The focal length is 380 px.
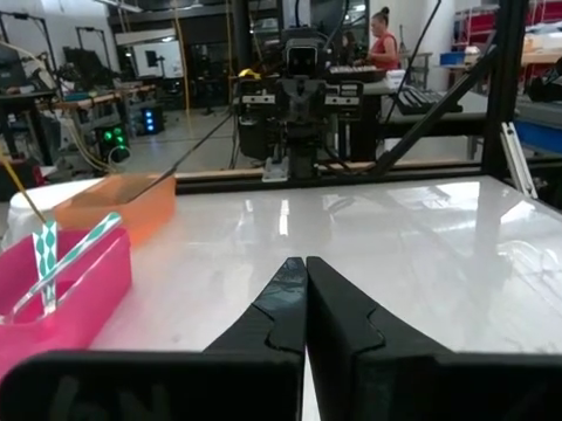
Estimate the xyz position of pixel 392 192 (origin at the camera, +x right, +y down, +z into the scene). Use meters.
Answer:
(0.189, -0.031, 0.651)

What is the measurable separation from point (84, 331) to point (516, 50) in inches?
31.49

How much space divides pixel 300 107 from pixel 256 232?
0.188 meters

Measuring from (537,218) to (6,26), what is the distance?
4443 mm

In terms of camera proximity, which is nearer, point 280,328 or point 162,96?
point 280,328

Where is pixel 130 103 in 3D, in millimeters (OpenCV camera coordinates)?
(-1563, -1112, 3877)

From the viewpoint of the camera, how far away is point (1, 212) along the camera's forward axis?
2.818 metres

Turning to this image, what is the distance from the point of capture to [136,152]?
3548mm

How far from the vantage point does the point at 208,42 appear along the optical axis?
350.1 cm

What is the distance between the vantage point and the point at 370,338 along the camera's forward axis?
0.063 meters

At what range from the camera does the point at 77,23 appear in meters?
3.733

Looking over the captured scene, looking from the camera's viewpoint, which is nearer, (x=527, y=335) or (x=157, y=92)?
(x=527, y=335)

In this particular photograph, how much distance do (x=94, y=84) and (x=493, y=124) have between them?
12.381ft

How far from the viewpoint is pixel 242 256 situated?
0.490 metres

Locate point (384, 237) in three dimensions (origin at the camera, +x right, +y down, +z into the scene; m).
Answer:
(0.136, 0.037, 0.506)

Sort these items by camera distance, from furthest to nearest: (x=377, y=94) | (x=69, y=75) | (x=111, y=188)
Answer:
(x=69, y=75) → (x=377, y=94) → (x=111, y=188)

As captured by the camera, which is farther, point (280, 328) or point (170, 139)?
point (170, 139)

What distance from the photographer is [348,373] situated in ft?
0.214

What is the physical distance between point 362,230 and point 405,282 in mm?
131

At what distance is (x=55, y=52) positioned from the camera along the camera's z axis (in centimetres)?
370.2

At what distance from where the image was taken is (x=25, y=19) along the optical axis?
346.0 cm

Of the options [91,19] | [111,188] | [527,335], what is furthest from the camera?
[91,19]

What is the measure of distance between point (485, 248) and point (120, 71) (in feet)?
13.852
